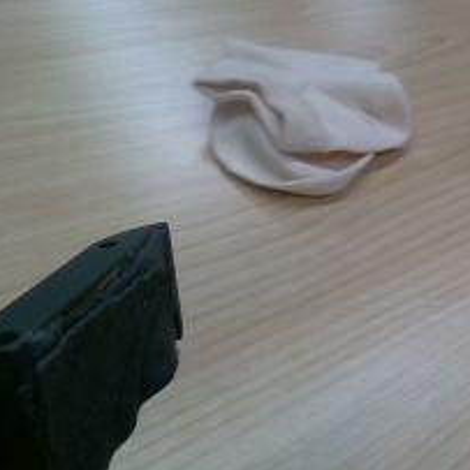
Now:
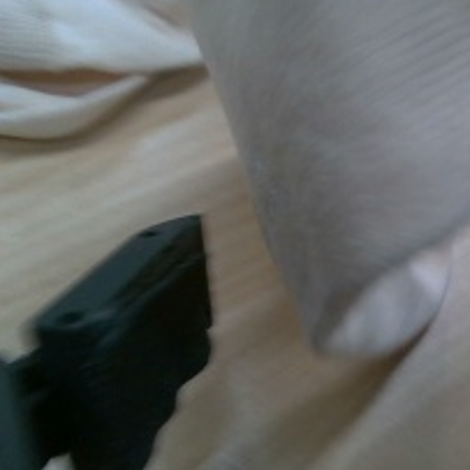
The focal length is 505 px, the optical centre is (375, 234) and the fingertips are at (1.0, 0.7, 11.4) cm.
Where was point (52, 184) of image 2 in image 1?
[328, 224]
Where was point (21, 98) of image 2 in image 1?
[309, 170]
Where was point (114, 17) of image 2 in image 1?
[350, 117]
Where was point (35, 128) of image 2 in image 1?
[317, 189]
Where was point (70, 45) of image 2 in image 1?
[335, 136]
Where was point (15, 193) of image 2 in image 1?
[309, 229]
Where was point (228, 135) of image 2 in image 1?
[425, 192]
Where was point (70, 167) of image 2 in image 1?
[336, 214]
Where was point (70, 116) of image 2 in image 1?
[337, 181]
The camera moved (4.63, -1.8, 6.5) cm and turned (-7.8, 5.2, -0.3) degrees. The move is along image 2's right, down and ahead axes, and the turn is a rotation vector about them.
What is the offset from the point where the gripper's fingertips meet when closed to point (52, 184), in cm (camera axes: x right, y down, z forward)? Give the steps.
Match in image 1: (328, 224)
Lens distortion: small
Corrected for the turn = (328, 224) rotated by (7.8, -5.2, 0.3) degrees = (281, 154)
Parallax in x = 281 - 52 = 229 px
Pixels from centre = 281 - 375 = -94 px
Depth = (focal length * move right - pixels from centre * move ahead) / parallax = (505 * 4.63 - (-94) * 6.5) / 229 = (2338.15 - (-611)) / 229 = 2949.15 / 229 = 12.9 cm
Right of the camera: about -8.4 cm
Down from the camera: about -1.3 cm
Offset = (right, down, depth) - fingertips = (-8.4, -1.3, 12.9) - (1.0, 0.7, 11.4) = (-9.4, -2.0, 1.5) cm
Would the fingertips close on that exact spot? no
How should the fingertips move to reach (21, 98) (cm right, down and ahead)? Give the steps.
Match in image 1: (309, 170)
Lens distortion: small
Corrected for the turn = (309, 170) rotated by (7.8, -5.2, 0.3) degrees = (260, 96)
Parallax in x = 260 - 21 = 239 px
Pixels from centre = 260 - 375 = -115 px
Depth = (focal length * move right - pixels from centre * move ahead) / parallax = (505 * 4.63 - (-115) * 6.5) / 239 = (2338.15 - (-747.5)) / 239 = 3085.65 / 239 = 12.9 cm
Right of the camera = (x - centre x) * depth / focal length = (21 - 375) * 12.9 / 505 = -9.0 cm
Down from the camera = (y - centre y) * depth / focal length = (98 - 234) * 12.9 / 505 = -3.5 cm
Offset = (right, down, depth) - fingertips = (-9.0, -3.5, 12.9) - (1.0, 0.7, 11.4) = (-10.0, -4.2, 1.5) cm
Would the fingertips close on that exact spot? no
